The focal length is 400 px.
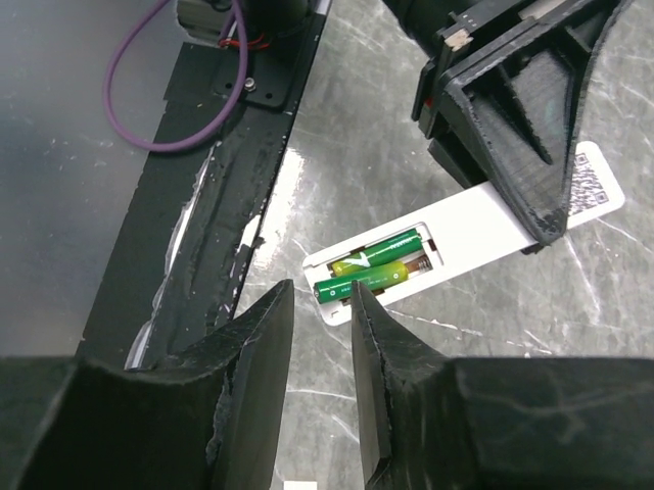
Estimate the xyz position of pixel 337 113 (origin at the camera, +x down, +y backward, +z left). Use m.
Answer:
(-0.125, -0.388, -0.003)

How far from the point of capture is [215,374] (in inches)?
2.66

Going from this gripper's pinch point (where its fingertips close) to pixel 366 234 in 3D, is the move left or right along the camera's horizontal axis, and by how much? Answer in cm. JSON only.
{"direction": "right", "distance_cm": 2.0}

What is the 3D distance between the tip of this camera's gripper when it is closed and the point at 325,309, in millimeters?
37

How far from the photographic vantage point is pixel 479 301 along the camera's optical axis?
0.35 metres

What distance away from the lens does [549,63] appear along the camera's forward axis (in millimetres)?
181

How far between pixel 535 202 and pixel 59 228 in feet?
1.25

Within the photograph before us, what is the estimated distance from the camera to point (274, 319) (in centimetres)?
10.6

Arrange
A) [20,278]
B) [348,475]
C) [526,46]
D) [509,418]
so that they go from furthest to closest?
[20,278], [348,475], [526,46], [509,418]

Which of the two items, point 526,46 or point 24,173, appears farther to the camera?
point 24,173

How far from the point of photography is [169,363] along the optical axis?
0.253 feet

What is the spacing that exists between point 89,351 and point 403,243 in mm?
297

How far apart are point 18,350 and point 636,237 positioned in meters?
0.56

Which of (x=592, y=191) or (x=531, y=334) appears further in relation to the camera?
(x=531, y=334)

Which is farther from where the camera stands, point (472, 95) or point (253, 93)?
point (253, 93)

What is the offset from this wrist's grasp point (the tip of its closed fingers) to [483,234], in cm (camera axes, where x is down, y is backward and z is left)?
(-2.2, -3.4, -7.3)

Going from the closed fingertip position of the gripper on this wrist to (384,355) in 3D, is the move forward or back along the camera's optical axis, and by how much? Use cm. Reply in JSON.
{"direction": "back", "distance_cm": 6.9}

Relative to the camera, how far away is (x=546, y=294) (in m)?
0.36

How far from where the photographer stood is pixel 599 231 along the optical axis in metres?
0.37

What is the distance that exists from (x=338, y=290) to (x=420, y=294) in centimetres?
19.0

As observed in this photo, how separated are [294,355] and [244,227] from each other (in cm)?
12.2

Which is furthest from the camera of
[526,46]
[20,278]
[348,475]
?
[20,278]

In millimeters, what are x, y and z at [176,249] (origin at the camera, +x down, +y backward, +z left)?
(6, -356, 140)

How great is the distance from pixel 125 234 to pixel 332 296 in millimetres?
258

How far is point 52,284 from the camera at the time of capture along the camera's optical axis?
1.141 feet

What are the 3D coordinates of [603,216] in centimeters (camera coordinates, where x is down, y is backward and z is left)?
(-2.4, -37.2, -25.1)

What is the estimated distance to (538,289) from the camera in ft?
1.17
